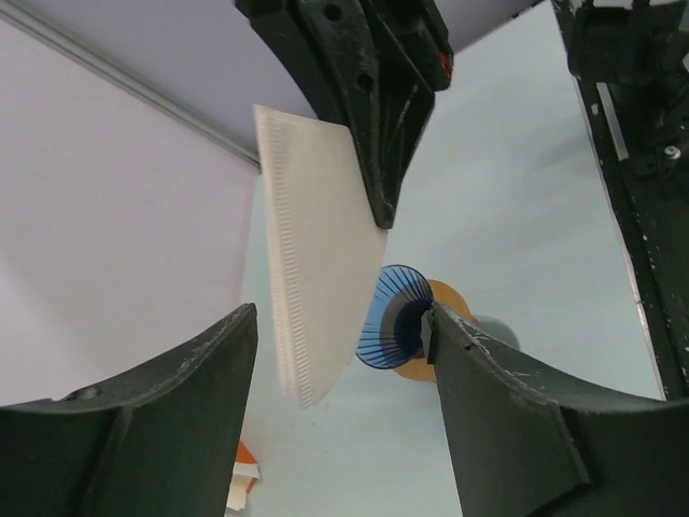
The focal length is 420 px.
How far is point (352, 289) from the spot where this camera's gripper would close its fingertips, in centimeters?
6.4

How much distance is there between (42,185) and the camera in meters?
0.69

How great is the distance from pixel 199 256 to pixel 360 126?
0.75m

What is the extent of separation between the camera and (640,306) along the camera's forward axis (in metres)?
0.42

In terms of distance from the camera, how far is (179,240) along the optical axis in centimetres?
85.1

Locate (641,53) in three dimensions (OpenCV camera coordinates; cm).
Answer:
(26.2, -18.6, 37.2)

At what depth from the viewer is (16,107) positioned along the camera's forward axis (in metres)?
0.69

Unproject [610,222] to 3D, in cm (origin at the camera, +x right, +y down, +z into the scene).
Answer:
(29.0, -4.4, 46.1)

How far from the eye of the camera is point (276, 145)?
161 mm

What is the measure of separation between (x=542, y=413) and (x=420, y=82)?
0.20 metres

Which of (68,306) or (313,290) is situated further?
(68,306)

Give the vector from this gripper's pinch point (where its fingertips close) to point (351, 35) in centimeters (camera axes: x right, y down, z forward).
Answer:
(0.3, -11.3, 2.6)

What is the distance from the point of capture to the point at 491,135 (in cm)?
60.8

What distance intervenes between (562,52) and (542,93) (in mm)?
63

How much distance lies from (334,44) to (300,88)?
30 millimetres

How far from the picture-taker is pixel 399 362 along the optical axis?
1.206 feet

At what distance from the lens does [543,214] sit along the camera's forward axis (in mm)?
516

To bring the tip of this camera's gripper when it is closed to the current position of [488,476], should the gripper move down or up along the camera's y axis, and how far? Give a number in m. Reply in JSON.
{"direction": "down", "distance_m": 0.029}

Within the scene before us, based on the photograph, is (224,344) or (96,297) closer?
(224,344)

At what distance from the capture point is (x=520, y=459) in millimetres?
73

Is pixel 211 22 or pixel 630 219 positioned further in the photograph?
pixel 211 22

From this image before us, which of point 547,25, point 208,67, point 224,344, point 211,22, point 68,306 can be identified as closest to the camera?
point 224,344

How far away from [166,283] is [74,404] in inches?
31.73

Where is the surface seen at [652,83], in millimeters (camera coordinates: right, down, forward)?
(306, -179, 418)

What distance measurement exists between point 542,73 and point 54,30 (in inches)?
32.79

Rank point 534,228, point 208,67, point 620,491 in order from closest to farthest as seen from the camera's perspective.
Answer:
point 620,491 → point 534,228 → point 208,67

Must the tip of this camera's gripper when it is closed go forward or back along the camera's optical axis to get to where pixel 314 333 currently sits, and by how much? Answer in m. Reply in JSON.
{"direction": "forward", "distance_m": 0.035}
